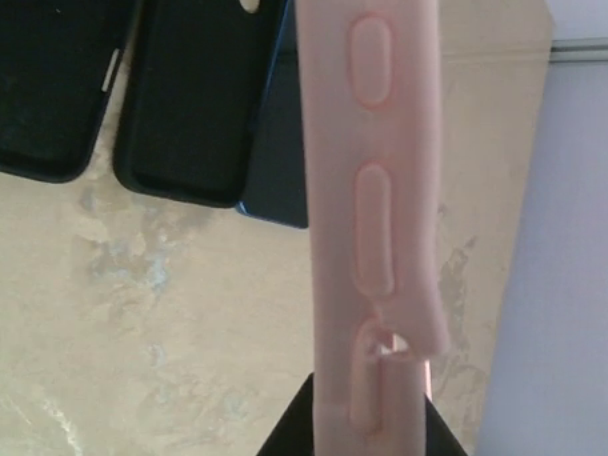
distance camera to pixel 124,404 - 26.8 cm
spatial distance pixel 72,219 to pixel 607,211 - 71.4 cm
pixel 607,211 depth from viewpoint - 70.7 cm
